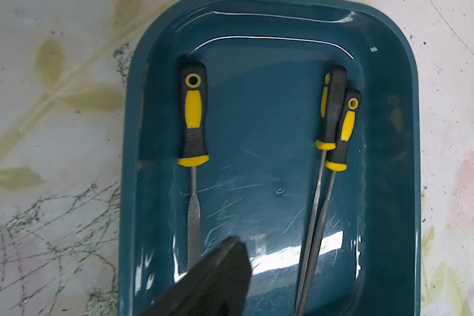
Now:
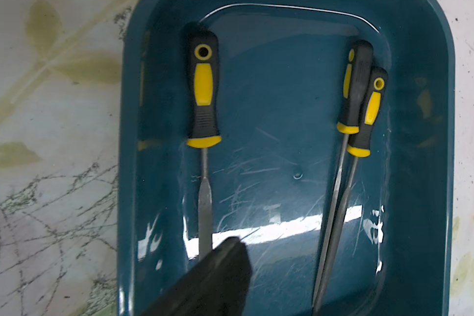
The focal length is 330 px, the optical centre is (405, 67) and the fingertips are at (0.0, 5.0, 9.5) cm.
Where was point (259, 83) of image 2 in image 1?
[244, 106]
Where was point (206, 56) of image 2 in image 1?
[195, 84]
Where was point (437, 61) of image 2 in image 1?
[404, 82]
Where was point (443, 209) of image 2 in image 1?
[414, 216]
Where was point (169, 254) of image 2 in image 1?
[161, 267]
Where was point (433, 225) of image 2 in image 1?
[406, 233]
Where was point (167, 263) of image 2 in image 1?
[158, 277]
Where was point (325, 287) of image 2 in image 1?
[307, 296]
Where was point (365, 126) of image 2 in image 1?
[341, 142]
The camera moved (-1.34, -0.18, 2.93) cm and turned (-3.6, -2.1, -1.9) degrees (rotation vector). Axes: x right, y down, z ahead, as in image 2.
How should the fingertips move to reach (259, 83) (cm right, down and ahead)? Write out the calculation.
Match in image 1: (244, 106)
Lens distortion: small
Without the rotation = (244, 106) rotated by (3.6, 2.1, 1.9) degrees = (259, 80)
Parallax in y = 80 - 83 = -3 px, too small to triangulate
Estimated depth ≈ 21.2 cm
Right of the camera ≈ -9.3 cm
Down from the camera ≈ 0.9 cm
From the fingertips = (right, down, depth) - fingertips = (-9.3, 0.9, 21.2) - (0.0, 5.0, 9.5) = (-9.3, -4.1, 11.7) cm
Would closing now pinch that exact spot? no
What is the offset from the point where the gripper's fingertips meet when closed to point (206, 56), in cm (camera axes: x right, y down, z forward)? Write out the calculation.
Match in image 1: (195, 84)
Lens distortion: small
Without the rotation = (195, 84) rotated by (3.6, 2.1, 1.9) degrees = (212, 56)
Parallax in x = 212 - 206 = 6 px, too small to triangulate
Estimated depth ≈ 18.5 cm
Right of the camera = (x - centre x) * depth / focal length = (206 - 405) * 18.5 / 330 = -11.2 cm
Down from the camera = (y - centre y) * depth / focal length = (56 - 67) * 18.5 / 330 = -0.6 cm
From the fingertips = (right, down, depth) - fingertips = (-11.2, -0.6, 18.5) - (0.0, 5.0, 9.5) = (-11.2, -5.6, 9.0) cm
Would closing now pinch that exact spot? no
